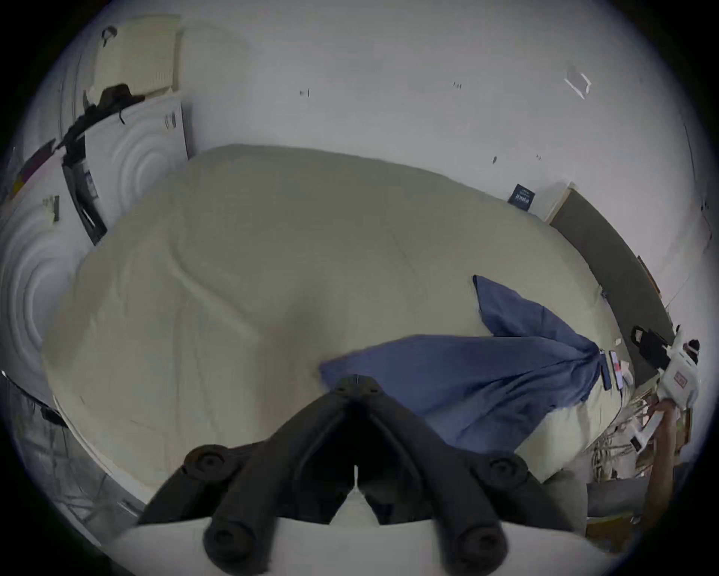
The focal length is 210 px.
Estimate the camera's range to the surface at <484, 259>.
19.0 in.
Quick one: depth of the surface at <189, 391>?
7.5 in.
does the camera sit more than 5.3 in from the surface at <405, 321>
Yes.
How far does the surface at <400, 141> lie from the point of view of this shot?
32.7 in.
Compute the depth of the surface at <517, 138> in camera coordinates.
28.2 in.
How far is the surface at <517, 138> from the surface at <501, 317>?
42.1 in.
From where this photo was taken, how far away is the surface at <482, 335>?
13.1 in.
